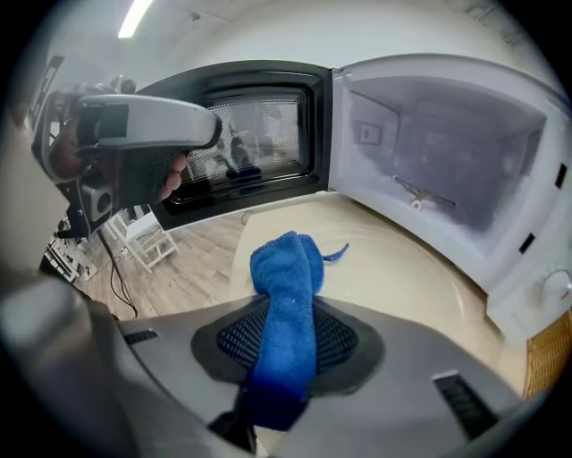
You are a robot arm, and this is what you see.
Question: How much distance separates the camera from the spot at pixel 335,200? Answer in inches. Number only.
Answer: 11.0

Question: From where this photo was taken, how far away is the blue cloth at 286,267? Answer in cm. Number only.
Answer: 10.8

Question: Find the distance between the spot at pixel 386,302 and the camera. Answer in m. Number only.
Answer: 0.113

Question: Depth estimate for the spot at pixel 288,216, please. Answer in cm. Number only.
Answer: 24.5

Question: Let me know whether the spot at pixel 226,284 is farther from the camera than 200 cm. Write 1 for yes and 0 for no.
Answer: 0

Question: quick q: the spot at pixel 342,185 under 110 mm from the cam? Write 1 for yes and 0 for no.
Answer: 0

